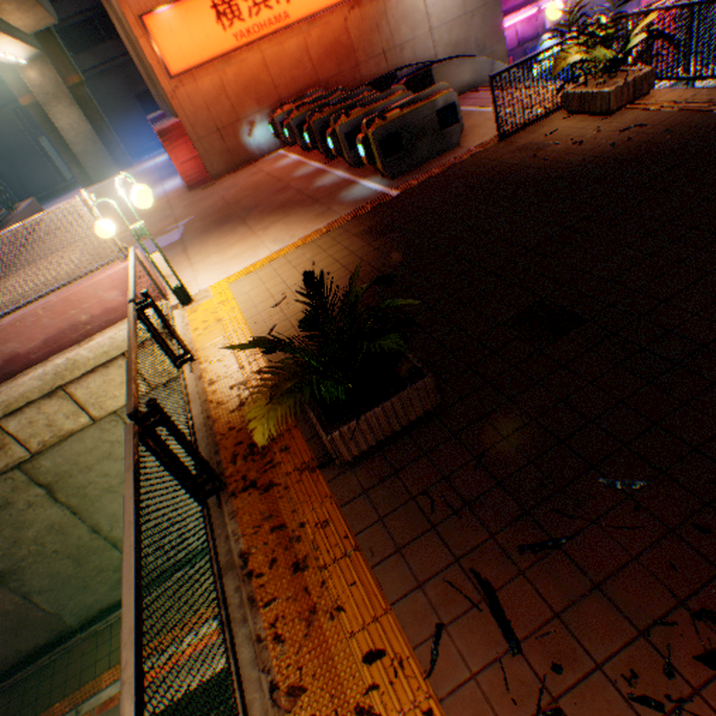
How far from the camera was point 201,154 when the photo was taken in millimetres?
14212

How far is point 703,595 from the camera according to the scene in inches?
102

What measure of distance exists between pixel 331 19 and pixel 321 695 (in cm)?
1700

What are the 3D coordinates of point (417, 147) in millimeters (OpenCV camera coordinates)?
(1184, -4272, 8911)

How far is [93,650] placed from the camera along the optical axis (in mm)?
10590

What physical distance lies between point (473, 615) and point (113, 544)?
9.89 meters

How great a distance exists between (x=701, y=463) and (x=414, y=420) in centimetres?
200

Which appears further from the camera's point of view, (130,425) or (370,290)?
(370,290)

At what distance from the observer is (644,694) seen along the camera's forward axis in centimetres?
239

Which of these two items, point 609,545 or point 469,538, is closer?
point 609,545

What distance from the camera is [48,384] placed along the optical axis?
772 cm

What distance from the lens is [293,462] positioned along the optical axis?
4244mm

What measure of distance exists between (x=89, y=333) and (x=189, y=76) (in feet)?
31.5

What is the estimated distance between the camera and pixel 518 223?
6138 mm

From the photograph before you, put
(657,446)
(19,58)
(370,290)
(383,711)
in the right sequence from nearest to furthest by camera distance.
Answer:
(383,711)
(657,446)
(370,290)
(19,58)

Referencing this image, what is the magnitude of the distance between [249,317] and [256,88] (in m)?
11.0

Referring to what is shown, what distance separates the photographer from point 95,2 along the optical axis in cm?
2856

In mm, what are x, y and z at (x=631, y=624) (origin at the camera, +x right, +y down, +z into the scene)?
(1482, 1437, 2601)

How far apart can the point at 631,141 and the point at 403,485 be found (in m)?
6.57

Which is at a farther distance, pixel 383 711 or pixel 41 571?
pixel 41 571

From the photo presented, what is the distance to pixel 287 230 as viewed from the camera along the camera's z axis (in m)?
8.90

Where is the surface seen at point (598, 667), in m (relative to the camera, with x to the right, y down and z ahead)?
(1.25, 1.61, 2.52)

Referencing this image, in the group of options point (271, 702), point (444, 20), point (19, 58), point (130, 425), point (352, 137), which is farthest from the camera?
point (19, 58)
